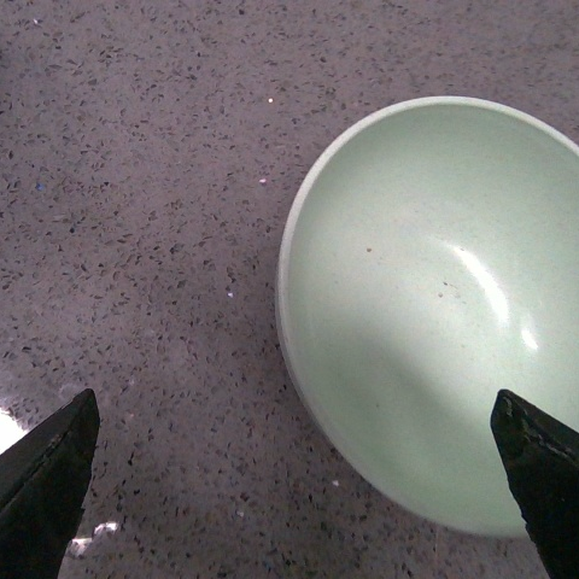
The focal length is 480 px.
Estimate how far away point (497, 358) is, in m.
0.195
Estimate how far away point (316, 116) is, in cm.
22.0
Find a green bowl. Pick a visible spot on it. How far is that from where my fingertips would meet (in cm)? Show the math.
Where the fingertips would meet: at (284, 403), depth: about 10.0 cm
Green bowl: at (450, 306), depth: about 20.1 cm
Ahead = object depth - fingertip depth = 20.1 - 10.0 = 10.1 cm
Right of the fingertips: about 7.8 cm
Down from the fingertips: about -1.8 cm
Distance = sqrt(ahead^2 + right^2 + down^2) = sqrt(10.1^2 + 7.8^2 + (-1.8)^2) = 12.9 cm
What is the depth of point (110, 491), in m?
0.164
